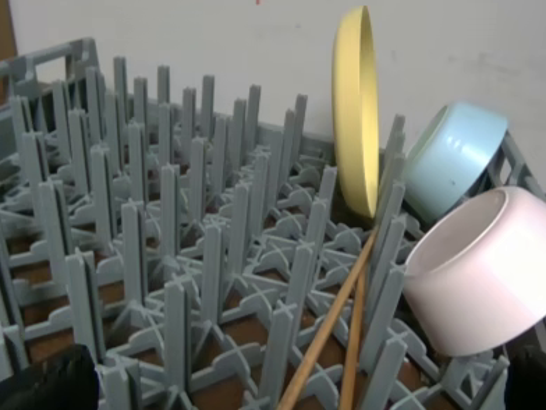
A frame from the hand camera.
Behind the spot at (408, 215), at a greater camera distance, sits the spot at (153, 9), by 15.9cm.
Measured from the camera, the spot at (211, 239) is 26.7cm away.
Between the spot at (252, 340) and the spot at (270, 366), the lens is nearest to the spot at (270, 366).
In this image, the depth of the spot at (482, 248) is roughly 24.0cm.
The spot at (463, 239) appears at a camera distance of 26.2cm.
